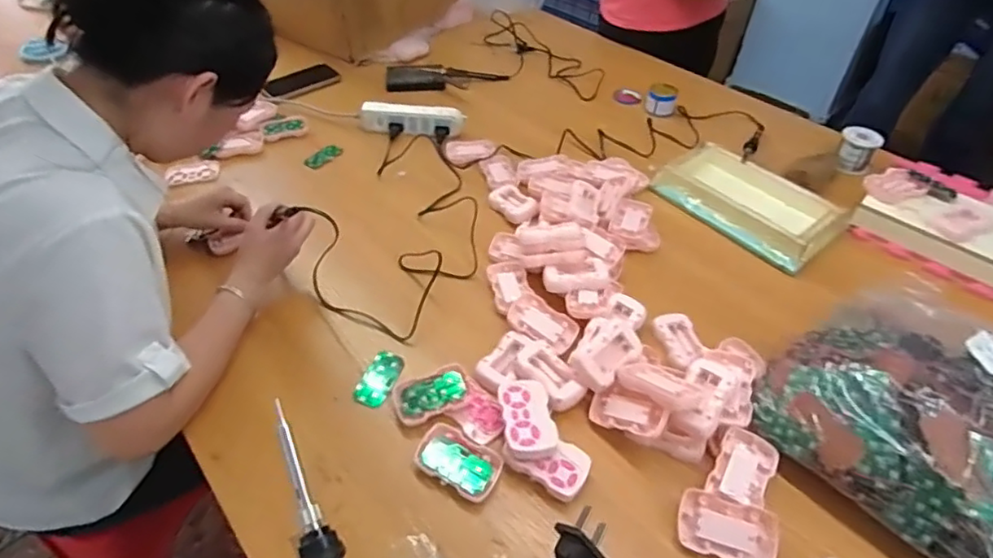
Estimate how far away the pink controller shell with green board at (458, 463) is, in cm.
62.8
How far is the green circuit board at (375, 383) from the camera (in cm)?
71.2
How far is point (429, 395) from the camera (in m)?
0.674
